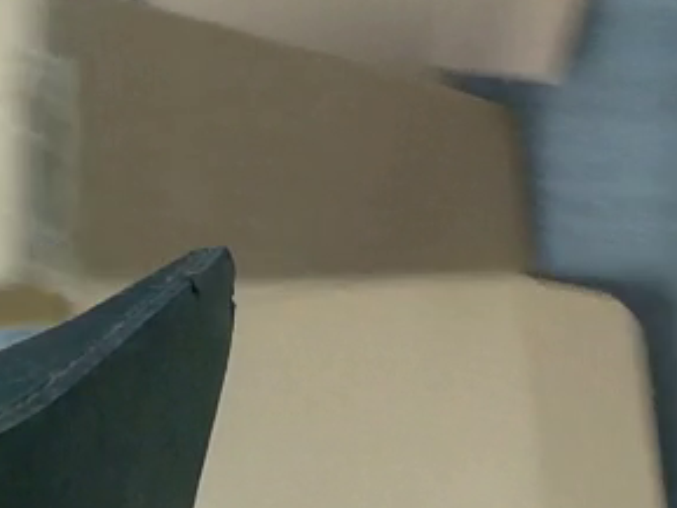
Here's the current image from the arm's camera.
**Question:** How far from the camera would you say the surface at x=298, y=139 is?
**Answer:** The surface at x=298, y=139 sits 0.239 m from the camera.

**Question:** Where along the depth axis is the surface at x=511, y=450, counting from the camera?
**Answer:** The surface at x=511, y=450 sits 0.328 m from the camera.

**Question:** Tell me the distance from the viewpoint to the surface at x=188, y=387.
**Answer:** The depth of the surface at x=188, y=387 is 0.137 m.

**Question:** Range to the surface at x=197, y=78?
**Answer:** The surface at x=197, y=78 has a depth from the camera of 0.216 m.

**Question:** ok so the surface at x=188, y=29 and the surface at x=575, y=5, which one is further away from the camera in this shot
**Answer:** Of the surface at x=188, y=29 and the surface at x=575, y=5, the one sitting further away is the surface at x=575, y=5.

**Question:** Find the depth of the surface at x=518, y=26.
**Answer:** The surface at x=518, y=26 sits 0.314 m from the camera.

